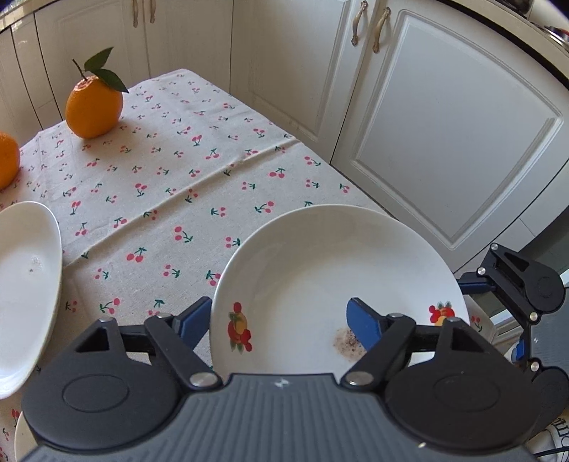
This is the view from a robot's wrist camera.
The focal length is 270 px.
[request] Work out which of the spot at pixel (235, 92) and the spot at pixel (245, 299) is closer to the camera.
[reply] the spot at pixel (245, 299)
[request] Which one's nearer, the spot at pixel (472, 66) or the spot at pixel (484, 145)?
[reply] the spot at pixel (472, 66)
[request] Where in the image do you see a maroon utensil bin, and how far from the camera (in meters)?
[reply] can't see any maroon utensil bin
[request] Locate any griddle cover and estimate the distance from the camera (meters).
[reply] not in view
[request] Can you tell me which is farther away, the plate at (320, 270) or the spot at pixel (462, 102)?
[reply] the spot at pixel (462, 102)
